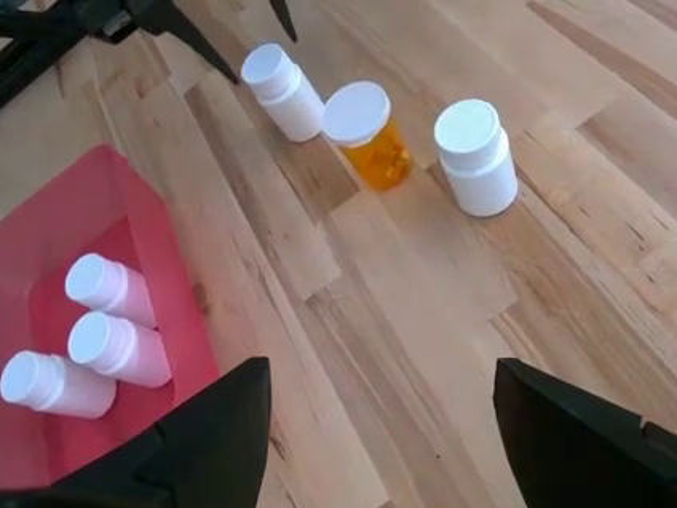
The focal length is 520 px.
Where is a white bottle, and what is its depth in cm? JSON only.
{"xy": [277, 80], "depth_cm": 36.7}
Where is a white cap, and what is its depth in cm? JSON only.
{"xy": [358, 106], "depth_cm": 32.6}
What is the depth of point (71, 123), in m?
0.578
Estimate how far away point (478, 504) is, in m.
0.278
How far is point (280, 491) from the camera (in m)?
0.325
